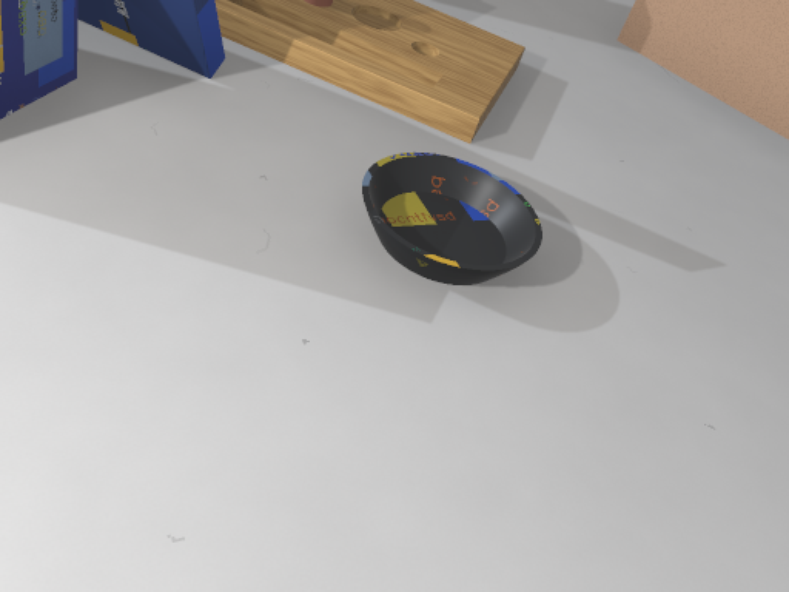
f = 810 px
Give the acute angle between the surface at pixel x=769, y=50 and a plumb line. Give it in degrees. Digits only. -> 0
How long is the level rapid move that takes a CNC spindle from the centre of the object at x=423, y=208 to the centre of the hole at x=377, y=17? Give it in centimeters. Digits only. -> 16.4
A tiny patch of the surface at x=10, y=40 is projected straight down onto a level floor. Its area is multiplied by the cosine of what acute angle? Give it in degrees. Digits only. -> 90
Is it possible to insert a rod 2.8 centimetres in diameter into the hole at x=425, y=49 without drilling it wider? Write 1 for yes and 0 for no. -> 0
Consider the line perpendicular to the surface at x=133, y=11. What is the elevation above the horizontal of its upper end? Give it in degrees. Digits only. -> 28
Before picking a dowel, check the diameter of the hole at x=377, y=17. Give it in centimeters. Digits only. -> 2.8
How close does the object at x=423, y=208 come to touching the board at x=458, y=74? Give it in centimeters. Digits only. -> 4.6
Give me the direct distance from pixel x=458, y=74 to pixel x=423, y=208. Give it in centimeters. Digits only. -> 10.9
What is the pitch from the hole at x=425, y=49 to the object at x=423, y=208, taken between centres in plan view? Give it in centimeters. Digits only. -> 13.9
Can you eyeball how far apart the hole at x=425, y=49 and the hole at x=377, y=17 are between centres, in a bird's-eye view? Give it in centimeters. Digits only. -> 3.4
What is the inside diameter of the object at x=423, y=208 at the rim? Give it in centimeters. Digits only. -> 6.6
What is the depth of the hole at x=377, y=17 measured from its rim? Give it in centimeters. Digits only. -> 0.4
